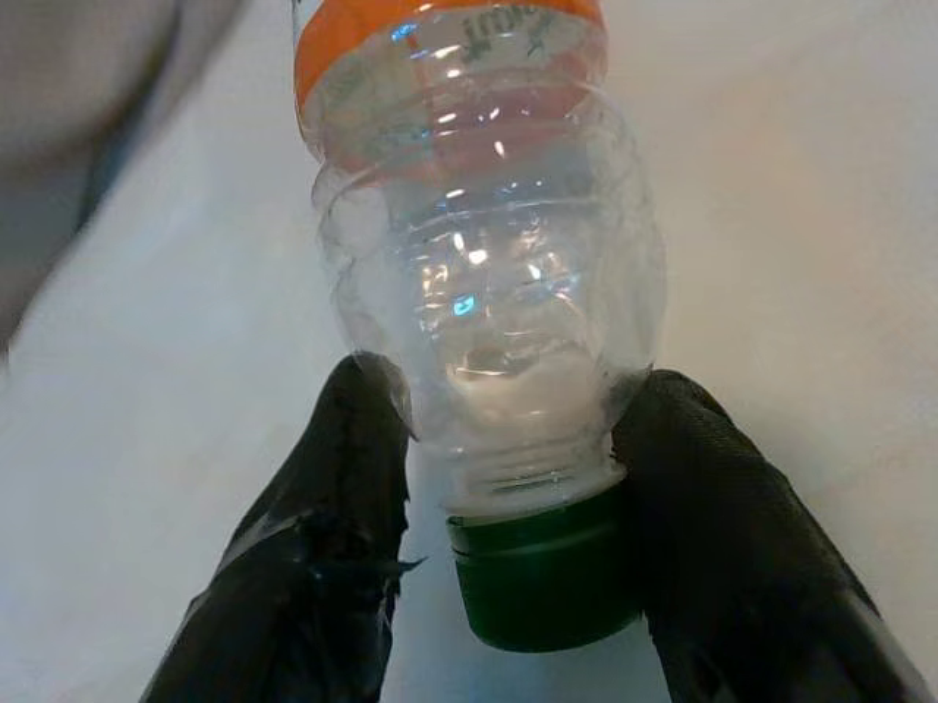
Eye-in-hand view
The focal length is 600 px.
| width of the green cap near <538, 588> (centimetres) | 2 |
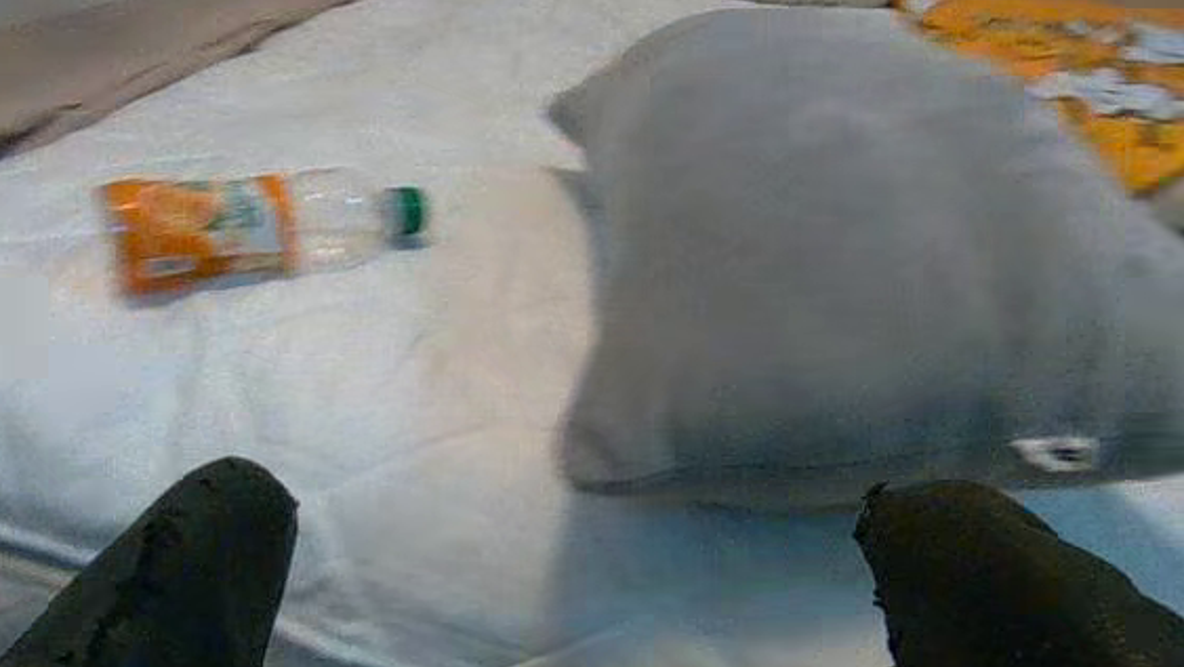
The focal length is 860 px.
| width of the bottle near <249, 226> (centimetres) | 6 |
